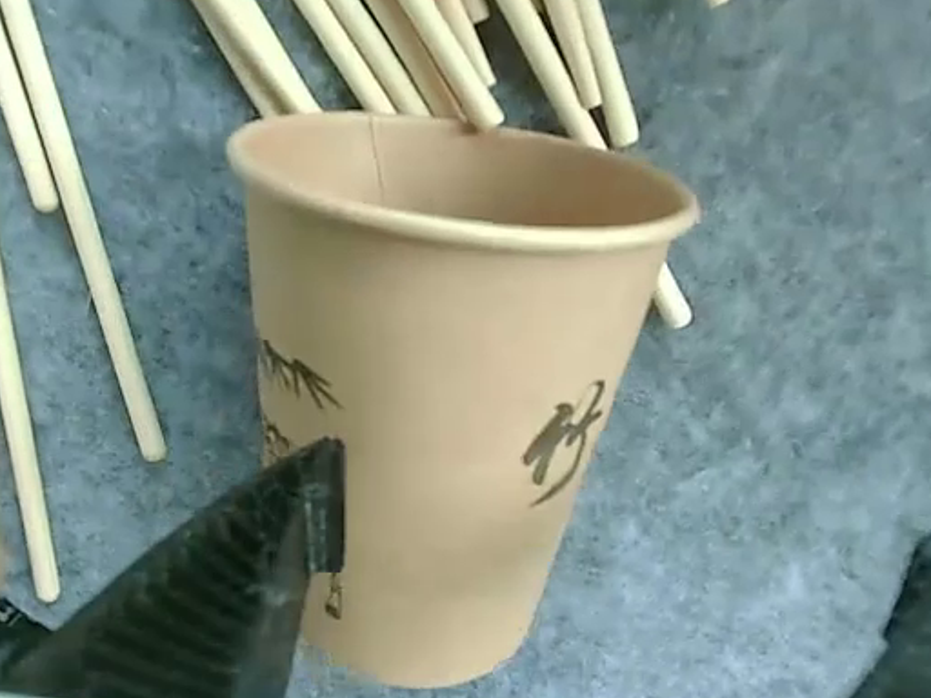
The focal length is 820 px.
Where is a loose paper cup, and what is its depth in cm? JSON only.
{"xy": [450, 422], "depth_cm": 12.2}
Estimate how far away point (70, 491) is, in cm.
19.8
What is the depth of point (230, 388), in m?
0.189
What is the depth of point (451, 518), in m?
0.130
